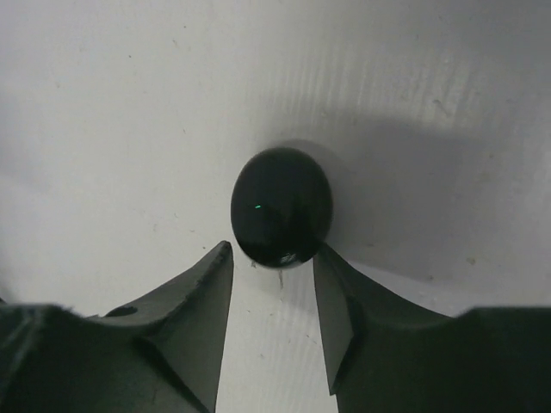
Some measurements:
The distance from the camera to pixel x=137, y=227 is 22.5 centimeters.
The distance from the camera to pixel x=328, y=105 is 12.9 centimeters.
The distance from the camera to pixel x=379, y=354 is 6.1 centimeters.
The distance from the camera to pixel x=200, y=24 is 15.0 centimeters.
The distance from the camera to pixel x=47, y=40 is 21.6 centimeters.
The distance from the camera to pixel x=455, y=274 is 12.3 centimeters.
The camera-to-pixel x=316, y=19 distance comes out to 12.2 centimeters.
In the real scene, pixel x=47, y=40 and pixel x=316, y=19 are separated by 19.3 centimeters, point to point.
